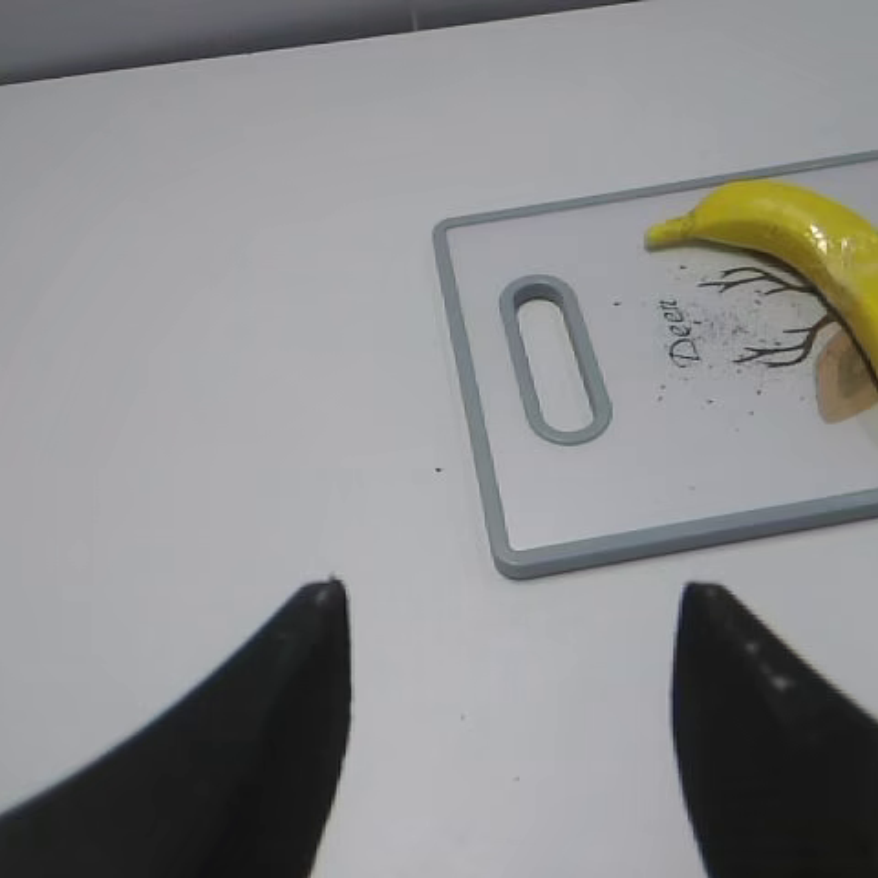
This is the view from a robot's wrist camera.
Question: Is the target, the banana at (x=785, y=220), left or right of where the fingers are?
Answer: Right.

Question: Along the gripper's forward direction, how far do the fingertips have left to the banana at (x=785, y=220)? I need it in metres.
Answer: ~0.355 m.

